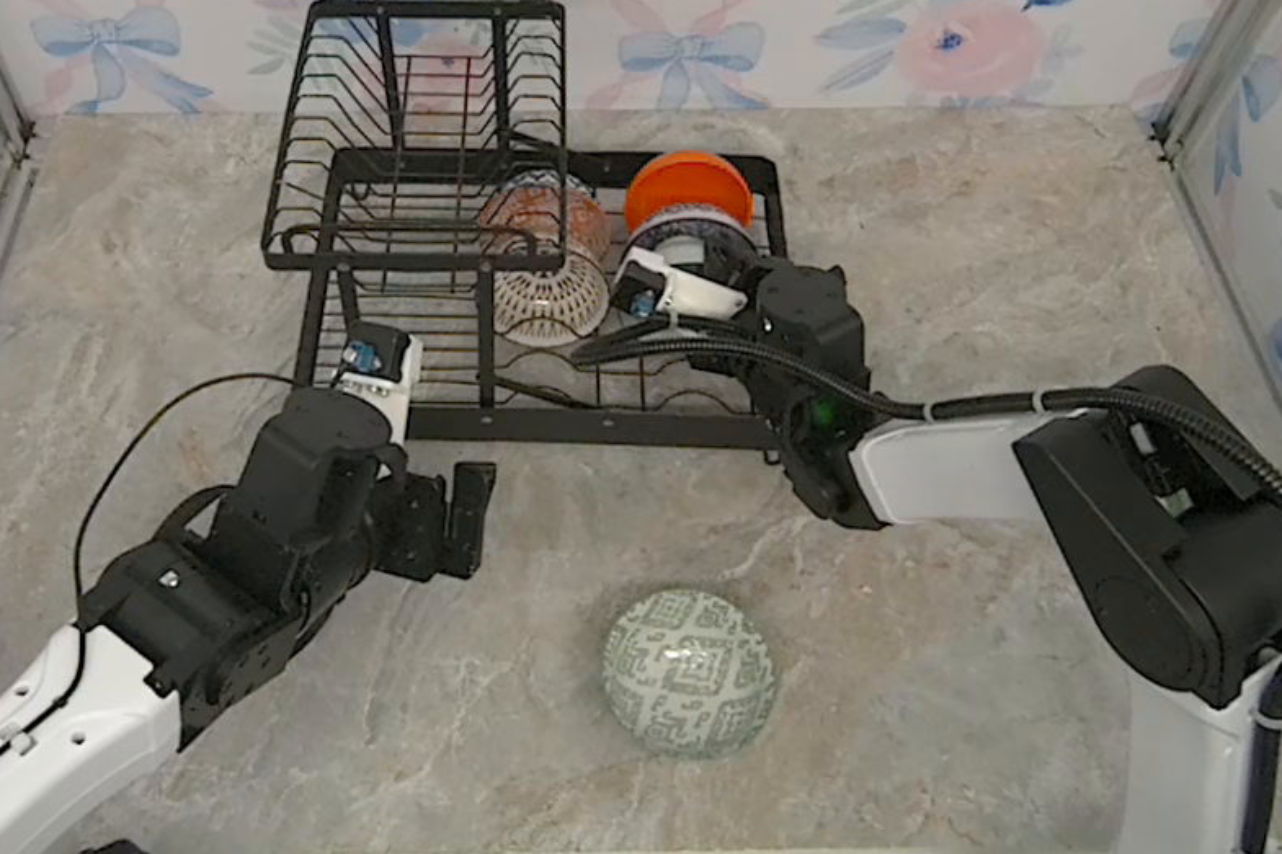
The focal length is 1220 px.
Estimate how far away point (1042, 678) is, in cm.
88.8
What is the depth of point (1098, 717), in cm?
86.5
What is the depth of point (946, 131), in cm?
123.8
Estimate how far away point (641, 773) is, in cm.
84.1
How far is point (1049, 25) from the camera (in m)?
1.18
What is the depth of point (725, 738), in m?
0.84
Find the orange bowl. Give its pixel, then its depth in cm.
(678, 180), 107.3 cm
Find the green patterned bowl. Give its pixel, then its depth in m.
(689, 675), 0.873 m
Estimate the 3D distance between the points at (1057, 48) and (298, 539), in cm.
94.3
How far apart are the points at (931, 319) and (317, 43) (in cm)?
58.7
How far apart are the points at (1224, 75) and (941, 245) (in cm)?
33.3
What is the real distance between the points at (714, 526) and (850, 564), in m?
0.11
